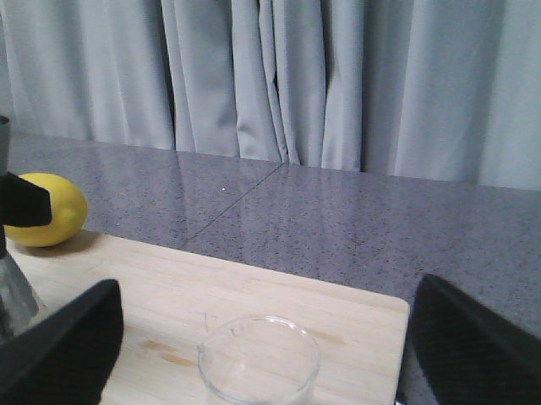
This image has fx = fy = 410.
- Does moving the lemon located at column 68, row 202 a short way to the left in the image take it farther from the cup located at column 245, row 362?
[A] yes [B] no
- [A]
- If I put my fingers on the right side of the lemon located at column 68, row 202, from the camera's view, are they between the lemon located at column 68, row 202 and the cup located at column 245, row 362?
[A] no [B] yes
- [B]
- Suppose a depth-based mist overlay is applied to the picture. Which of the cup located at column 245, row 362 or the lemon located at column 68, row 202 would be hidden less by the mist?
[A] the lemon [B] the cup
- [B]
